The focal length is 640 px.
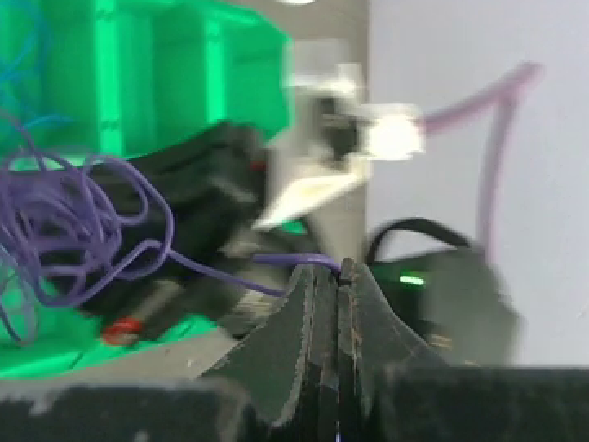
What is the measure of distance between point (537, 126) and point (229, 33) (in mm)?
449

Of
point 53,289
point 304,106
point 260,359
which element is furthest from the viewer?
point 53,289

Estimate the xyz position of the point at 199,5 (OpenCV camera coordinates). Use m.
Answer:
(-0.094, -0.215, 0.637)

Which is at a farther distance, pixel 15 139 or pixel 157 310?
pixel 15 139

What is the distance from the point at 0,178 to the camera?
28.0cm

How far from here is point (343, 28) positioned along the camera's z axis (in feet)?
3.068

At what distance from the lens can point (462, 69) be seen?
94.0cm

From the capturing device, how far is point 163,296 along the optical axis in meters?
0.278

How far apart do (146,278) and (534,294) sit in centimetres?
71.6

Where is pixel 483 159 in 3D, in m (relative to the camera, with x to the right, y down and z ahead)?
(0.277, -0.091, 0.916)

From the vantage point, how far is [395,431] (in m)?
0.036

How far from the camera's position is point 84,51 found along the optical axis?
0.527 metres

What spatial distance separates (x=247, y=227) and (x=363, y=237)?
72.8 cm

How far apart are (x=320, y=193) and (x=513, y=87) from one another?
2.314 feet

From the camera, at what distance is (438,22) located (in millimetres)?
964

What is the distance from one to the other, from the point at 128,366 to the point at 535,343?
1.780ft

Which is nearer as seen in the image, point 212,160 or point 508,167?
point 212,160

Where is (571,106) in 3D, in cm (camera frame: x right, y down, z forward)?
(38.0, -15.6, 84.2)

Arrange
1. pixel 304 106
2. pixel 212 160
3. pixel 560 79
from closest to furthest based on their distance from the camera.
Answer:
pixel 304 106 → pixel 212 160 → pixel 560 79

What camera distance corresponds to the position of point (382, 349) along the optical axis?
8.9 cm

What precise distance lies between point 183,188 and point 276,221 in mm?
40

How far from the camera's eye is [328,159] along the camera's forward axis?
0.845 ft

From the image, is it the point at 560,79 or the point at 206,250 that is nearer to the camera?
the point at 206,250
